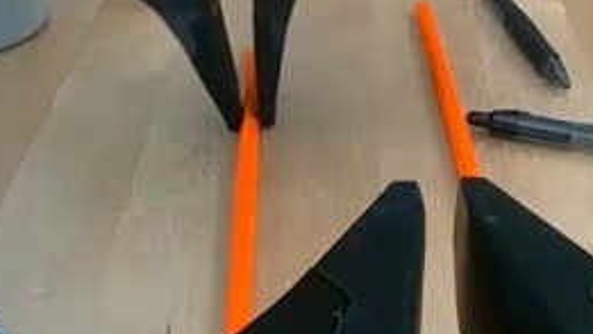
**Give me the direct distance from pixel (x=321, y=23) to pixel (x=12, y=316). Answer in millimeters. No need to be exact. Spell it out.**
one hundred eighty-seven millimetres

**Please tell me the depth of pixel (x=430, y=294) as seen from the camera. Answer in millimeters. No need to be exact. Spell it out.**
two hundred thirty-six millimetres

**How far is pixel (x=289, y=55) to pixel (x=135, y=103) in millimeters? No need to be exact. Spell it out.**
seventy-one millimetres

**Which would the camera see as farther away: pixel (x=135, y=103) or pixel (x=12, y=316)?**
pixel (x=135, y=103)

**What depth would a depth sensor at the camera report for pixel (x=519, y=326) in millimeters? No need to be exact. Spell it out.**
seventy-two millimetres

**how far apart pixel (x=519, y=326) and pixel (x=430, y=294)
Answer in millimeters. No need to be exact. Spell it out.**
one hundred sixty-seven millimetres

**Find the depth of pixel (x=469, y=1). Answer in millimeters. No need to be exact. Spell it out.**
three hundred fifty-eight millimetres

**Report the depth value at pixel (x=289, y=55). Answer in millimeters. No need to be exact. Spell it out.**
three hundred thirty-seven millimetres

